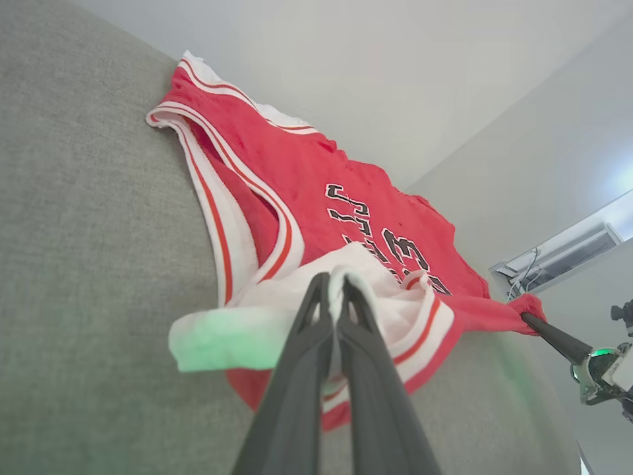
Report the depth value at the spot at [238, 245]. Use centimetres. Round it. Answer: 19 centimetres
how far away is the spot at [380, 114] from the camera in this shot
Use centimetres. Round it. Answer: 61 centimetres
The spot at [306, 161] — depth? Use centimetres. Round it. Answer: 31 centimetres
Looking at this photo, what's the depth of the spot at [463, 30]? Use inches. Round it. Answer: 20 inches
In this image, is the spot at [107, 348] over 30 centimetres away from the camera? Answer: Nope
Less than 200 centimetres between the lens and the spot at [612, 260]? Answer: Yep
